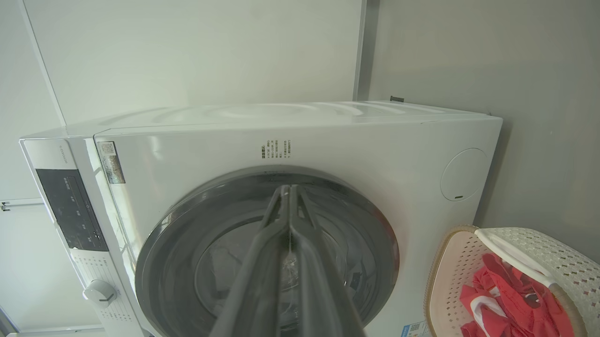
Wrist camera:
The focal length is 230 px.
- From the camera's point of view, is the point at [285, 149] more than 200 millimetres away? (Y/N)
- Y
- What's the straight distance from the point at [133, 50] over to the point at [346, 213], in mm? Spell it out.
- nine hundred thirty-seven millimetres
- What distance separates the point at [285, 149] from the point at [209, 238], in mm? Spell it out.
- two hundred ten millimetres
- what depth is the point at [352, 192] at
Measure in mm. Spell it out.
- four hundred three millimetres
